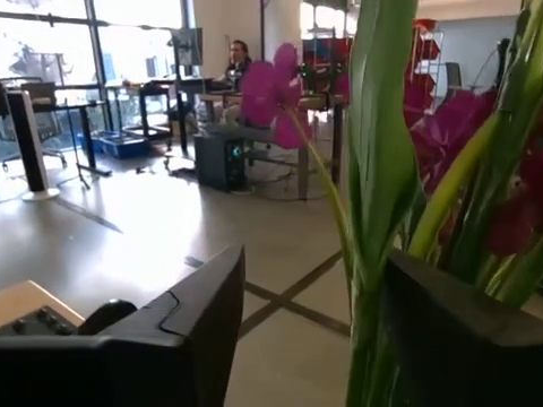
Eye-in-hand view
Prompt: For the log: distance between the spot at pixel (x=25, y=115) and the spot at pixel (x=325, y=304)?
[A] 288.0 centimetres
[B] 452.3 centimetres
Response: A

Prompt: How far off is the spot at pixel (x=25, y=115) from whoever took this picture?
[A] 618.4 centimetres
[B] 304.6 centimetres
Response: B

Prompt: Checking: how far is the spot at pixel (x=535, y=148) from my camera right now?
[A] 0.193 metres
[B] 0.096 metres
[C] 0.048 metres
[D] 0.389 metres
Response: B

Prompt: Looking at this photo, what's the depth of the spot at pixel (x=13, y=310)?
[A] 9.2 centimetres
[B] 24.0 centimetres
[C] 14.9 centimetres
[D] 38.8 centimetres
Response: D

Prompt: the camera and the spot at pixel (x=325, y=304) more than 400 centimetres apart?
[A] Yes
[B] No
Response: B

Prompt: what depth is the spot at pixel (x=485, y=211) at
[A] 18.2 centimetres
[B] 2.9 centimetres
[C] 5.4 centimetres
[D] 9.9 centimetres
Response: D

